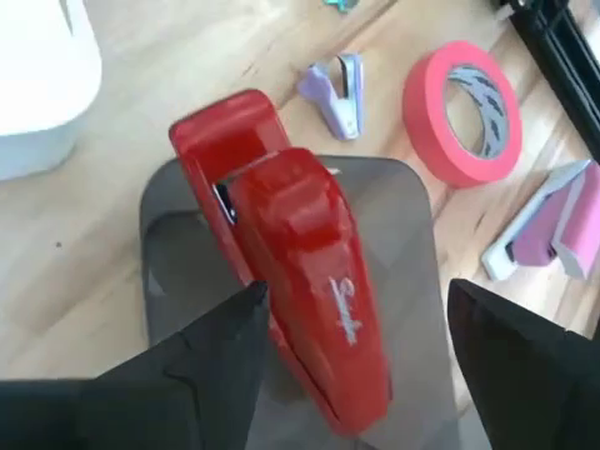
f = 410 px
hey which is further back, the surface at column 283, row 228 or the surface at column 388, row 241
The surface at column 388, row 241.
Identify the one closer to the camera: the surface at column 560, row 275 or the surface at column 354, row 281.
The surface at column 354, row 281.
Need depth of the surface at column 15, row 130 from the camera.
13.0 centimetres.
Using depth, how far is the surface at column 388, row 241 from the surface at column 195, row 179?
18.2 centimetres.
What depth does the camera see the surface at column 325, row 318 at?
13.3 centimetres.
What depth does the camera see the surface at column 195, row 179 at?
14.4 centimetres.
